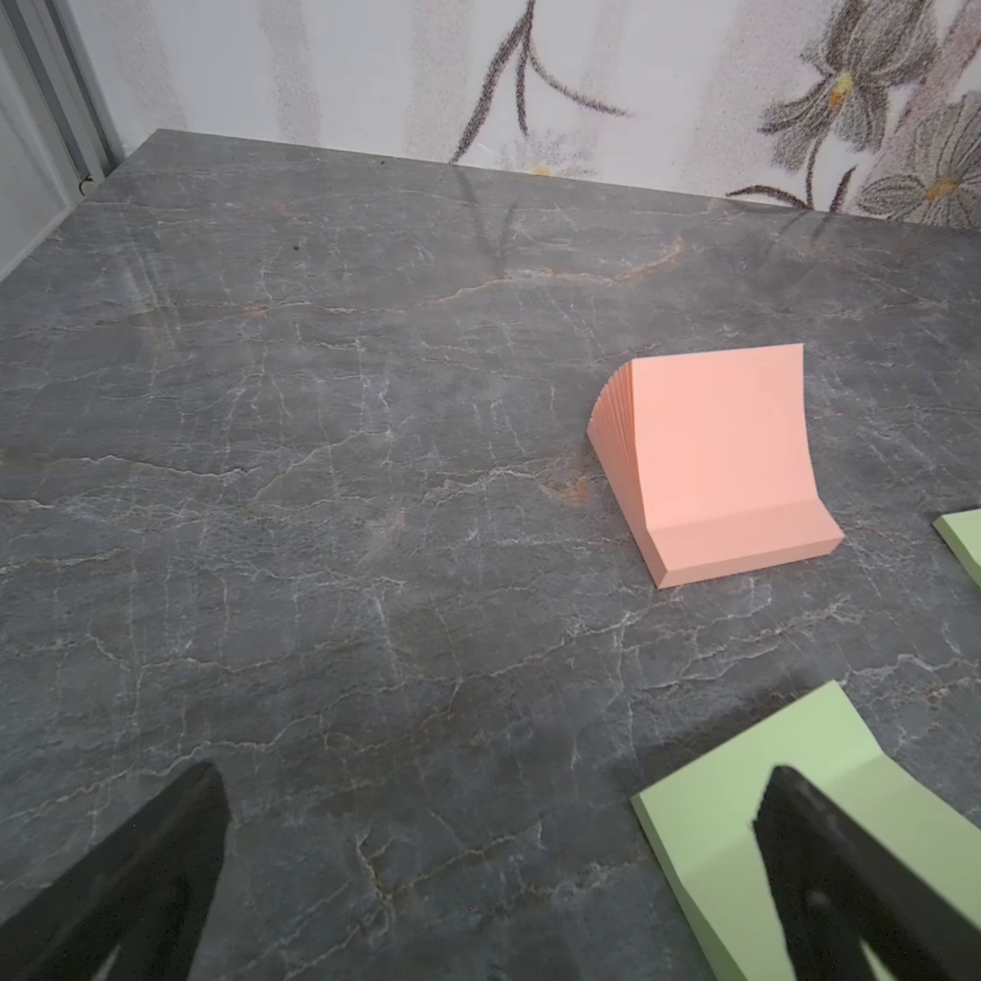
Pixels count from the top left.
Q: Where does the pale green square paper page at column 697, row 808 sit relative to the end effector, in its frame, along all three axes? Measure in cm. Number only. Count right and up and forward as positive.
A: (5.7, -5.1, 3.2)
